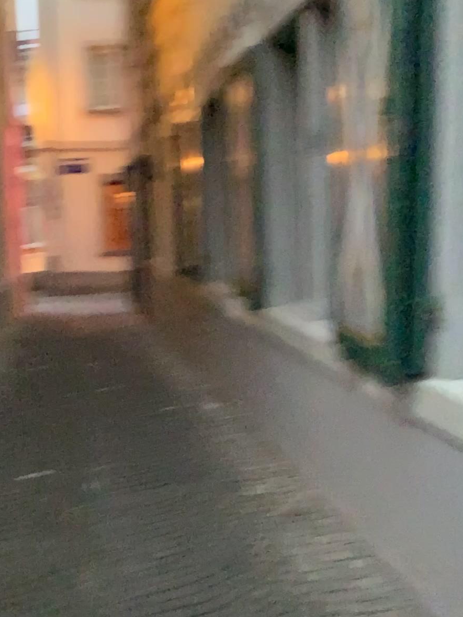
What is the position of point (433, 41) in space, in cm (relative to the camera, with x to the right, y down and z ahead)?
(60, -80, 256)

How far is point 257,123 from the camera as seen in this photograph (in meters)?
4.78

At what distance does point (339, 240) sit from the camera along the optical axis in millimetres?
2891

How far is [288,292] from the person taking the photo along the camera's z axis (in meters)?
4.15

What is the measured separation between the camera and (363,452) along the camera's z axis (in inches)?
120

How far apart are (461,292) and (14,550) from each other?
2.14 meters

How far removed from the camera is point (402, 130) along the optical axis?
103 inches

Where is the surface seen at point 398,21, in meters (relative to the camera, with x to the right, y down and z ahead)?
(0.50, -0.86, 2.58)

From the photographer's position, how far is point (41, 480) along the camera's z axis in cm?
448

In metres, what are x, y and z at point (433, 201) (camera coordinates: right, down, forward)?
(0.62, -0.33, 2.62)

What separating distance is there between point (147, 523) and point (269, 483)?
0.71 m

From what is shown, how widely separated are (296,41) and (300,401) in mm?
1686

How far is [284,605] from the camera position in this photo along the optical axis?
2894 mm

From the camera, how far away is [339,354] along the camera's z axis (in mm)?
2903

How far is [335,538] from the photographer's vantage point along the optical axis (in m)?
3.40
